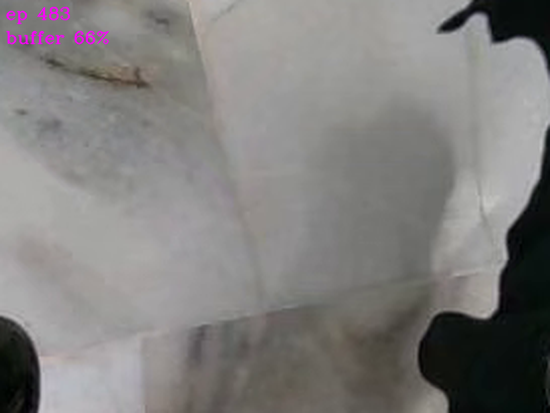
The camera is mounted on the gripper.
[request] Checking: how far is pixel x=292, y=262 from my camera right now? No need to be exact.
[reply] around 63 cm
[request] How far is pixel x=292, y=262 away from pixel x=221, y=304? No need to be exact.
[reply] around 6 cm
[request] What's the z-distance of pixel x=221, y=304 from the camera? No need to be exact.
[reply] around 62 cm
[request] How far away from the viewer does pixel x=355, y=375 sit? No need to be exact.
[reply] around 62 cm
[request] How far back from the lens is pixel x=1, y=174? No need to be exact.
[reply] around 62 cm
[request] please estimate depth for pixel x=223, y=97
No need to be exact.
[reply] around 64 cm
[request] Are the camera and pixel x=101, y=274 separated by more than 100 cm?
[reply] no
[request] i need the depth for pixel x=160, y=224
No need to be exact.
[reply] around 62 cm
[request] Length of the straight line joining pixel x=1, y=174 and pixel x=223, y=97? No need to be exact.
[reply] around 18 cm
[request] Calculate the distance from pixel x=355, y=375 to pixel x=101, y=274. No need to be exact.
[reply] around 21 cm
